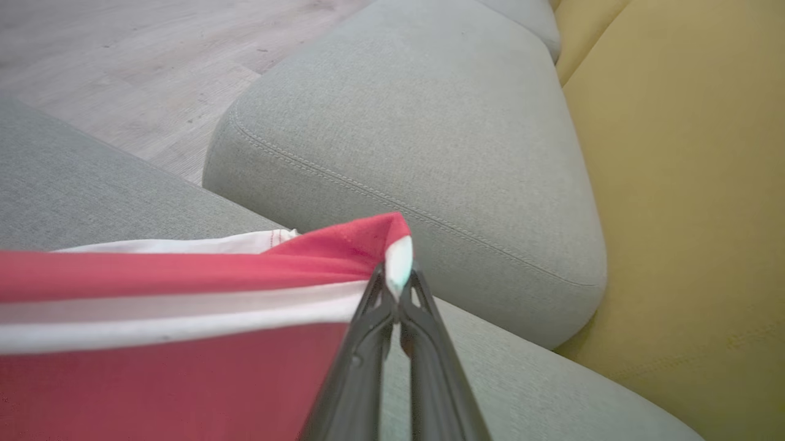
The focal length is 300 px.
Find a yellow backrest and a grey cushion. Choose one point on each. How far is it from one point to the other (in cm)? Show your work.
Yellow backrest: at (671, 65), depth: about 54.0 cm
Grey cushion: at (405, 120), depth: about 38.9 cm
Difference in the image plane: about 53.9 cm
Depth difference = 54.0 - 38.9 = 15.1 cm
Total distance = sqrt(difference in the image plane^2 + depth difference^2) = sqrt(53.9^2 + 15.1^2) = 56.0 cm
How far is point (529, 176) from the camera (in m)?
0.418
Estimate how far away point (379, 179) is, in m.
0.346
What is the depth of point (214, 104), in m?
0.817
